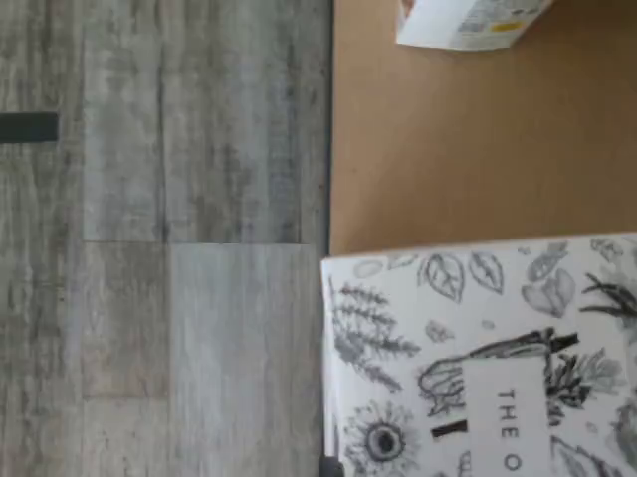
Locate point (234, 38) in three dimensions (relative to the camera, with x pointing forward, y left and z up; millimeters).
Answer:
(379, 58, 133)

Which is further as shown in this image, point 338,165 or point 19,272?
point 19,272

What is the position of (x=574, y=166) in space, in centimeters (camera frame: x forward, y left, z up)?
(31.0, -12.7, 4.3)

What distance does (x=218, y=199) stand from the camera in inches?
14.91

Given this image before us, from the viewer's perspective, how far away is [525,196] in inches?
12.20

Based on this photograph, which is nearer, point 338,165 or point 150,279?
point 338,165

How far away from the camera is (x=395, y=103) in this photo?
1.012 ft

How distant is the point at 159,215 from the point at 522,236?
21.7cm

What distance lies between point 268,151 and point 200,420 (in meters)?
0.17

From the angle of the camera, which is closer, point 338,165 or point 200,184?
point 338,165

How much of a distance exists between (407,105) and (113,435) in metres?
0.27

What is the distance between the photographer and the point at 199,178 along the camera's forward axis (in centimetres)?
37.8

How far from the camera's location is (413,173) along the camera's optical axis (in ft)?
1.01

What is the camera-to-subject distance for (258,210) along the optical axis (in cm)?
38.0

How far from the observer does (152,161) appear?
1.237 ft

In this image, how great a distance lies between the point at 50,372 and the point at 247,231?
15.0 cm

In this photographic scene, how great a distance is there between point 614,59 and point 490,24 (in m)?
0.09

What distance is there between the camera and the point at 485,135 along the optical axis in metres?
0.31

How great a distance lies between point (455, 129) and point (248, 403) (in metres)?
0.21

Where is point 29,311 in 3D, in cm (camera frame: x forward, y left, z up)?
(37.5, 18.5, -3.9)

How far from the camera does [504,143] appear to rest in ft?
1.01
